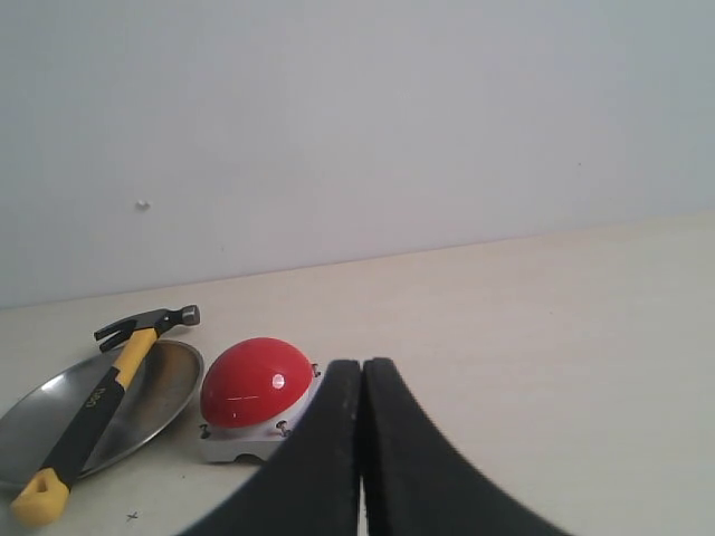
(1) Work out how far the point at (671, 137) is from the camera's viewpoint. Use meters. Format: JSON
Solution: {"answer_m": 0.601}
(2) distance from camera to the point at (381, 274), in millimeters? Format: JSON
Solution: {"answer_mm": 686}
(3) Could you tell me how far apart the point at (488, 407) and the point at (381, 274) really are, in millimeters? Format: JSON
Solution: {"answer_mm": 284}
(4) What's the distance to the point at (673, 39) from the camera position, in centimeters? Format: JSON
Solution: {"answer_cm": 55.5}
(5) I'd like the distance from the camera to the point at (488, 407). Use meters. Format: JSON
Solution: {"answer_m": 0.425}
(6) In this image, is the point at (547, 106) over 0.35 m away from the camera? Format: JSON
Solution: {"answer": true}
